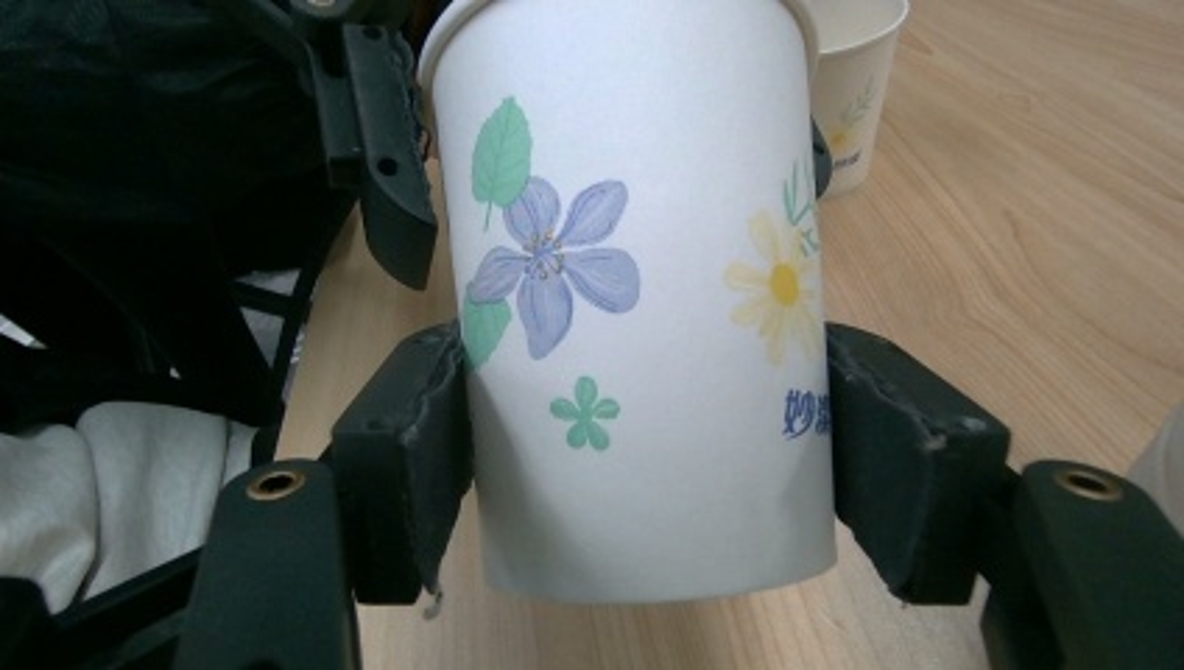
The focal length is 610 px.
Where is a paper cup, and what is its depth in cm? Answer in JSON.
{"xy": [618, 113], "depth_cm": 7.6}
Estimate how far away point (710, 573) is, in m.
0.085
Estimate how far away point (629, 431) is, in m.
0.074
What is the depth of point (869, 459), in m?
0.078
